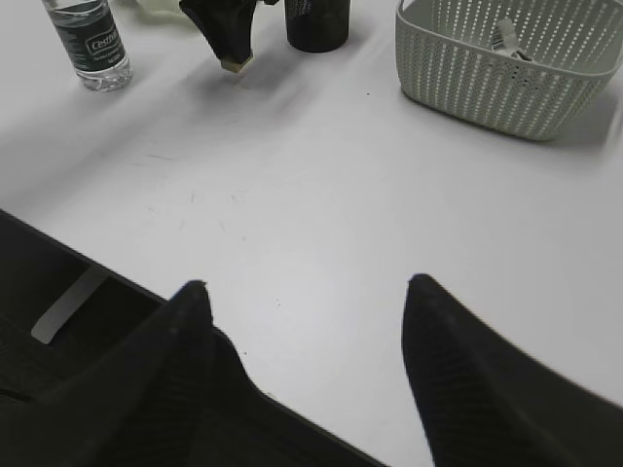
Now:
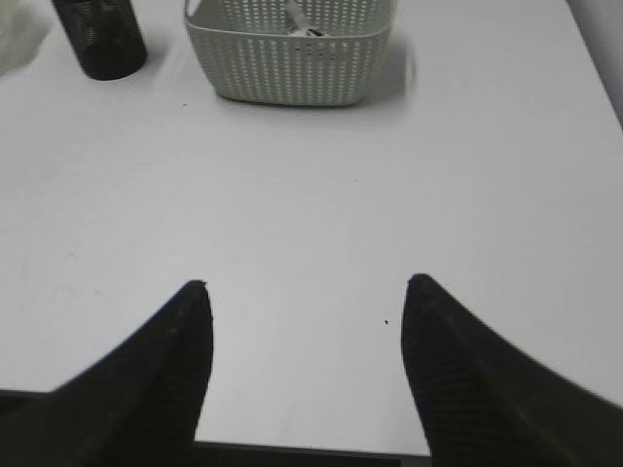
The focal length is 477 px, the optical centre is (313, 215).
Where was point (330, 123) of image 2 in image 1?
[508, 152]
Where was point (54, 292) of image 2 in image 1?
[207, 225]
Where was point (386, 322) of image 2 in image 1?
hidden
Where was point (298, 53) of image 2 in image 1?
[502, 74]
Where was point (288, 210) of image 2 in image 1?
[435, 226]
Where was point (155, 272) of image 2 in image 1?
[293, 240]
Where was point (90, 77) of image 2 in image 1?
[292, 45]
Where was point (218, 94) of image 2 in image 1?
[402, 92]
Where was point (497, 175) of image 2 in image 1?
out of view
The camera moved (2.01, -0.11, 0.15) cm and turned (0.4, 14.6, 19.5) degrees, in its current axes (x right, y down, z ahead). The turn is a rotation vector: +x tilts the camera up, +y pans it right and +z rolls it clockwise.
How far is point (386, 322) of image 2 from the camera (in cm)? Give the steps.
Match in image 1: hidden, so can't triangulate
Estimated depth ≈ 35.5 cm
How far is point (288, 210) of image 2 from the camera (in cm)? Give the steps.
Match in image 1: (435, 226)
Lens distortion: small
With the camera's turn undone = (435, 226) rotated by (-0.4, -14.6, -19.5) degrees = (311, 209)
Disparity in x = 311 - 288 = 23 px
Pixels from centre = 311 - 313 = -2 px
Depth = (focal length · move right - pixels from centre · move ahead) / disparity = (477 · 2.01 - (-2) · 0.15) / 23 = (958.77 - (-0.3)) / 23 = 959.07 / 23 = 41.7 cm
